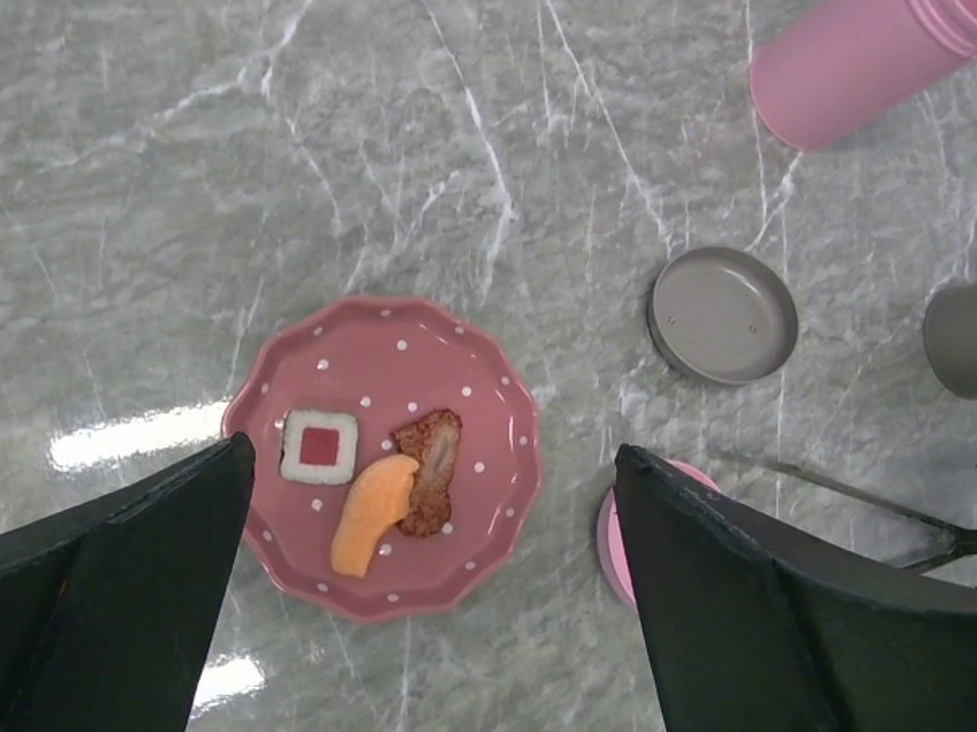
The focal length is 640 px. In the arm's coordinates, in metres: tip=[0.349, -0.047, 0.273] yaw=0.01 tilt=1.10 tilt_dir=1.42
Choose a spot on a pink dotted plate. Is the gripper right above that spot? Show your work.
Pink dotted plate: pixel (385, 361)
Going straight down, the gripper lands at: (331, 482)
Error right in the picture ≈ 0.032 m
Error up in the picture ≈ 0.078 m
Picture right, in the arm's axes = (cos(yaw), sin(yaw)) = (cos(0.01), sin(0.01)) = (1.000, 0.010)
Picture up, in the arm's axes = (-sin(yaw), cos(yaw)) = (-0.010, 1.000)
Move = error right × picture right + error up × picture up = 0.032 × (1.000, 0.010) + 0.078 × (-0.010, 1.000) = (0.031, 0.078) m
New position = tip + move = (0.349, -0.047) + (0.031, 0.078) = (0.380, 0.031) m
Length of the move = √(0.031² + 0.078²) = 0.084 m
Lined up (within 0.02 m)? 0.084 ≥ 0.02, so no
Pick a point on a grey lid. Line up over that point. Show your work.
Grey lid: pixel (723, 312)
Going straight down, the gripper lands at: (331, 482)
Error right in the picture ≈ 0.293 m
Error up in the picture ≈ 0.137 m
Picture right, in the arm's axes = (cos(yaw), sin(yaw)) = (cos(0.01), sin(0.01)) = (1.000, 0.010)
Picture up, in the arm's axes = (-sin(yaw), cos(yaw)) = (-0.010, 1.000)
Move = error right × picture right + error up × picture up = 0.293 × (1.000, 0.010) + 0.137 × (-0.010, 1.000) = (0.292, 0.140) m
New position = tip + move = (0.349, -0.047) + (0.292, 0.140) = (0.641, 0.093) m
Length of the move = √(0.292² + 0.140²) = 0.324 m
Lined up before the move (within 0.02 m)? 0.324 ≥ 0.02, so no
